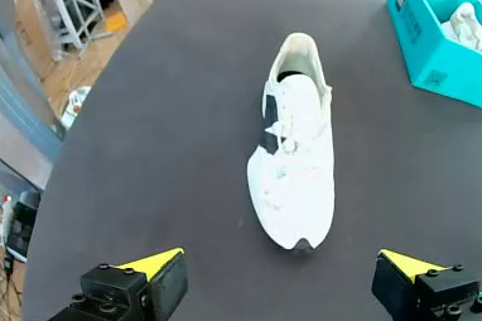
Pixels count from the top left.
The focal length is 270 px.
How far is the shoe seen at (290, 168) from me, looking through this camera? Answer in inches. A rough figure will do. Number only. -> 12
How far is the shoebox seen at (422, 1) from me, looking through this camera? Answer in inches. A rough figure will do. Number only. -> 17
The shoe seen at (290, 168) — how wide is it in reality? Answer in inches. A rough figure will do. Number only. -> 4
